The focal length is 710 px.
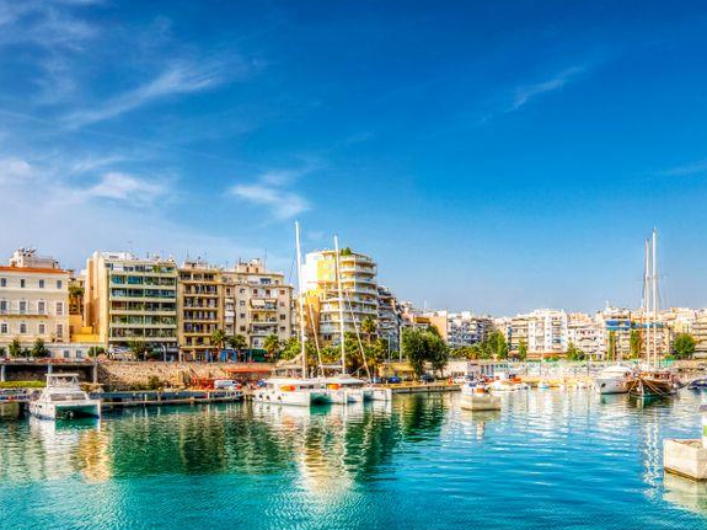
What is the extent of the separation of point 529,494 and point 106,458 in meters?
27.2

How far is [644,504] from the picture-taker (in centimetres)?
3067

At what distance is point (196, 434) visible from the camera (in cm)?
5876

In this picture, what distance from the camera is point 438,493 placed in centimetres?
3321

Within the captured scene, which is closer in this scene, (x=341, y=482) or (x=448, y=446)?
(x=341, y=482)

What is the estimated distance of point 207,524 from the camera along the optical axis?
90.2 ft

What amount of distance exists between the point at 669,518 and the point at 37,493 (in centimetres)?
2797

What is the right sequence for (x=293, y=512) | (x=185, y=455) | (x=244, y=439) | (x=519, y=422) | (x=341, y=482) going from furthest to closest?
(x=519, y=422), (x=244, y=439), (x=185, y=455), (x=341, y=482), (x=293, y=512)

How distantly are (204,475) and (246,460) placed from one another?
580 centimetres

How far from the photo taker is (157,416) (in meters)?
76.2

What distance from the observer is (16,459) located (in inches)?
1724

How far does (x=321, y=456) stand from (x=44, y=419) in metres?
37.7

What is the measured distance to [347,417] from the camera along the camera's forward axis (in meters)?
72.7

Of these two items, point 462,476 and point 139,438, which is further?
point 139,438

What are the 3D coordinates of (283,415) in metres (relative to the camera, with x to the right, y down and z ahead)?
(-7.74, 16.55, 76.58)

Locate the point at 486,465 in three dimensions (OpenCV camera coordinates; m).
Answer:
(7.58, 11.66, 41.24)

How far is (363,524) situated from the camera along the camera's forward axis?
27.6 m

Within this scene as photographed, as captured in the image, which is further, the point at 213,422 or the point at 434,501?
the point at 213,422

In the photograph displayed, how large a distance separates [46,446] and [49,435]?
7.66 meters

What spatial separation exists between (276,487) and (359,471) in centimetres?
634

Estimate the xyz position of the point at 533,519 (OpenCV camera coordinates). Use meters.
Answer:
(7.03, 10.10, 28.24)

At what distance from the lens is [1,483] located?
1381 inches

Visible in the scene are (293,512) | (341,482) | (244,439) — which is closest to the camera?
(293,512)
